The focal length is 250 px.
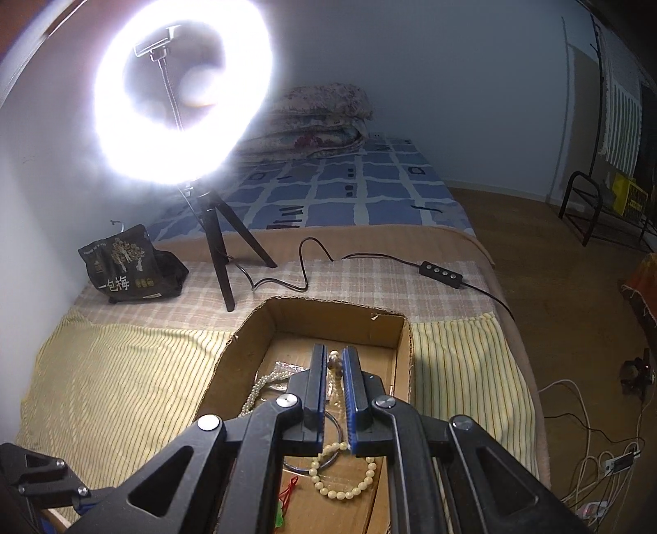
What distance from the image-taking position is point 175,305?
1.280ft

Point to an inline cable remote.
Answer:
(442, 273)

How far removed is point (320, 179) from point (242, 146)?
0.47m

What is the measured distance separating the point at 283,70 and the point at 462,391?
64.51 inches

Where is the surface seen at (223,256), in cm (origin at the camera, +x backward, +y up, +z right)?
(-35.8, 4.5, -16.2)

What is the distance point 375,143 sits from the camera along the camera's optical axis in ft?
3.71

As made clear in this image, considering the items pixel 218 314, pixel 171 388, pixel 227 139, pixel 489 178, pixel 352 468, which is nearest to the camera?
pixel 352 468

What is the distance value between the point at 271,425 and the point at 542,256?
1348 millimetres

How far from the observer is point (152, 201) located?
29.42 inches

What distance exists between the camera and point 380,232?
0.48 m

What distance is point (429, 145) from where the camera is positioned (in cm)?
129.5

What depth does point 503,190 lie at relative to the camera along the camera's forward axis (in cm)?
137.1

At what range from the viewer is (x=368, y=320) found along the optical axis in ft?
0.89

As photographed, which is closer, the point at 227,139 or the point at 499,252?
the point at 227,139

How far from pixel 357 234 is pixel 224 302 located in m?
0.28

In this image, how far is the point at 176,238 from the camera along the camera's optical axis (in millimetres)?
592

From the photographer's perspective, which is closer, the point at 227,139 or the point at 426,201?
the point at 227,139

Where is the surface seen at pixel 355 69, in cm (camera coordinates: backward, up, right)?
(-102.1, 120.7, 14.4)

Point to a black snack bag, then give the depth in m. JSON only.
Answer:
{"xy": [132, 267], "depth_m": 0.364}
